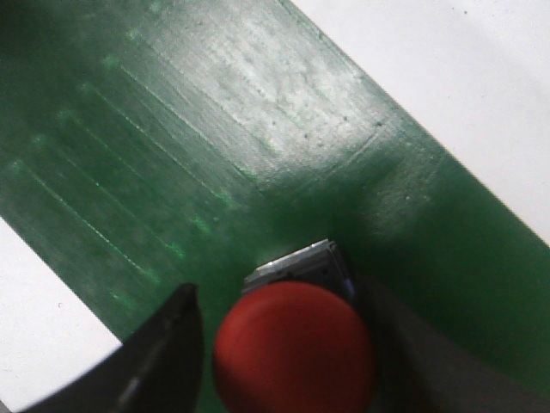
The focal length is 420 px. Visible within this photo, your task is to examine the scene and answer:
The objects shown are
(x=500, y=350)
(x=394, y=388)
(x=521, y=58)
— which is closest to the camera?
(x=394, y=388)

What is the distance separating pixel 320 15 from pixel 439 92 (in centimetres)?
7.7

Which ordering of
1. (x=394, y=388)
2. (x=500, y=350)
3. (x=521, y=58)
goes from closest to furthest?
(x=394, y=388) → (x=500, y=350) → (x=521, y=58)

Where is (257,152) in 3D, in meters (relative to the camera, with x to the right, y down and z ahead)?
(-0.006, -0.018, 0.172)

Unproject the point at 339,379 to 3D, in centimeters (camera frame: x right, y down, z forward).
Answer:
(1.3, 3.7, 8.5)

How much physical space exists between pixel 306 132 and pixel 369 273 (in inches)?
2.40

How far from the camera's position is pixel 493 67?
22.6 centimetres

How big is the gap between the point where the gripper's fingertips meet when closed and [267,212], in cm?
6.1

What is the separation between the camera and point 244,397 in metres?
0.087

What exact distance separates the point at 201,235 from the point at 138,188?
0.108 ft

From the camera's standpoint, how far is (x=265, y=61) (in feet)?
0.556

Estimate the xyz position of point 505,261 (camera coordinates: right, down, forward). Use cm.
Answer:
(8.8, 2.4, 16.2)

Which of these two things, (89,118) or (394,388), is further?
(89,118)

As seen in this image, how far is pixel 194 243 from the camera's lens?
17.6 cm

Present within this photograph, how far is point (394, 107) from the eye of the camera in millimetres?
164

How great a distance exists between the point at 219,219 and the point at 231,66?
6.2 centimetres

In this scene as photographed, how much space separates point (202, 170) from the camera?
0.572 feet

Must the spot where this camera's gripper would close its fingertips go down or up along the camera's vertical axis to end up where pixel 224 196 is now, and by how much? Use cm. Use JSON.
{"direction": "up", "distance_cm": 3.2}

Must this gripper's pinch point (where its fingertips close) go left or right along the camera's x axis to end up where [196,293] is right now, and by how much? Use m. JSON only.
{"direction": "left", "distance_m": 0.022}

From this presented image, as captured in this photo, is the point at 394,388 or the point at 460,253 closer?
the point at 394,388

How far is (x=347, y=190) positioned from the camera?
168 millimetres

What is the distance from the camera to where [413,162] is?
0.541ft

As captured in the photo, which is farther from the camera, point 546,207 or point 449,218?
point 546,207

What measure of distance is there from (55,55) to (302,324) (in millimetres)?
158

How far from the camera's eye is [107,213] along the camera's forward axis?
7.08 inches

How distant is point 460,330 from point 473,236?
0.037 metres

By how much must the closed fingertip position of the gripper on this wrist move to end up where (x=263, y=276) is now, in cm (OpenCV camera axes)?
(-0.6, -0.4, 3.4)
